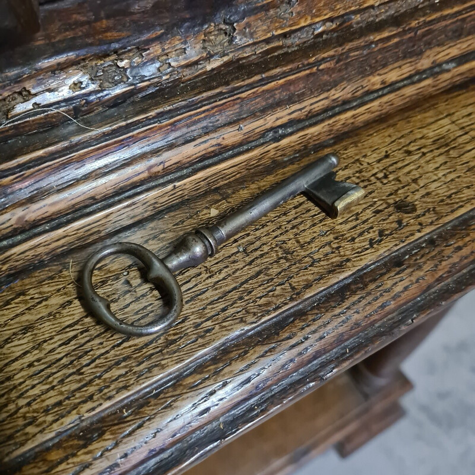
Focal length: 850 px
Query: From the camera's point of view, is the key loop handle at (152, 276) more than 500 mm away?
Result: nope
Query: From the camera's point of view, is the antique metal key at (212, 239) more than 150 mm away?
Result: yep
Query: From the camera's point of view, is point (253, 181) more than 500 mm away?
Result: nope
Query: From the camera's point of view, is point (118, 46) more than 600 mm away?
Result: nope
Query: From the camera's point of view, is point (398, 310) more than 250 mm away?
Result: yep
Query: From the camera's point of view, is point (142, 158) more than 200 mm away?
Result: yep
